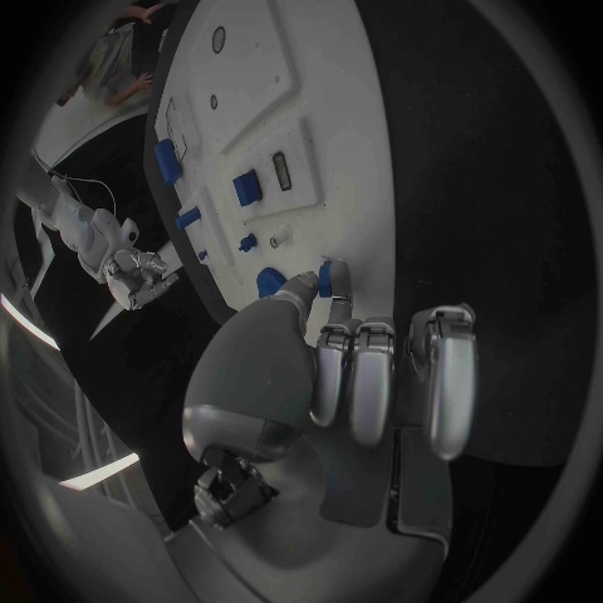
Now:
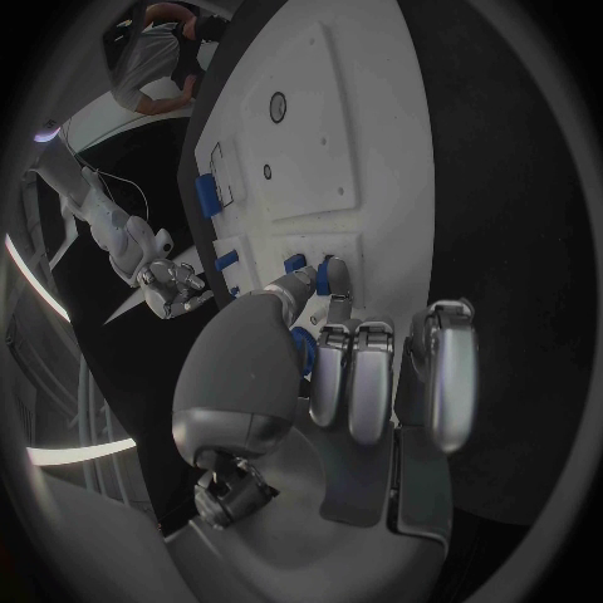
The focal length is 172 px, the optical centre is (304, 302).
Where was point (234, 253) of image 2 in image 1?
[196, 210]
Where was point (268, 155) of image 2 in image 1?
[213, 86]
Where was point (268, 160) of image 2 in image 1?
[214, 91]
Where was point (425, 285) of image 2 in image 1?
[381, 144]
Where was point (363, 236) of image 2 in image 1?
[307, 120]
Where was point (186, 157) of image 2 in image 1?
[148, 138]
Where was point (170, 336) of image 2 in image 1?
[155, 336]
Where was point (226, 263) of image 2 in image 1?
[189, 220]
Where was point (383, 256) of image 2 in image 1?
[330, 131]
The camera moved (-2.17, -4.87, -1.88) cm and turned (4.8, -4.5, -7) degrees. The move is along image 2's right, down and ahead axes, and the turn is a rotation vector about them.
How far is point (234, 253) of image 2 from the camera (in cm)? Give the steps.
In image 1: (196, 210)
Lens distortion: too large to triangulate
Depth ≈ 25.0 cm
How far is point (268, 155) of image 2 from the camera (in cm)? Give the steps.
In image 1: (213, 86)
Lens distortion: too large to triangulate
Depth ≈ 13.1 cm
